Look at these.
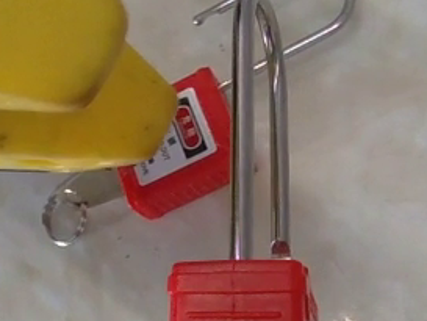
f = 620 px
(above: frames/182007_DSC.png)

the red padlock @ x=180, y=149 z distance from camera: 9 in
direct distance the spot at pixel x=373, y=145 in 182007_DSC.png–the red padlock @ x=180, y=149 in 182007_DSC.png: 3 in
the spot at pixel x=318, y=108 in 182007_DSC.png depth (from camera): 9 in
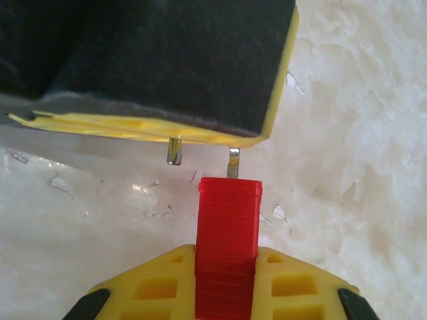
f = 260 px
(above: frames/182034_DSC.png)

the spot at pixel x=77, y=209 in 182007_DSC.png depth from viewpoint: 10 in
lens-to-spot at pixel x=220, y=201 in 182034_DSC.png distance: 3 in
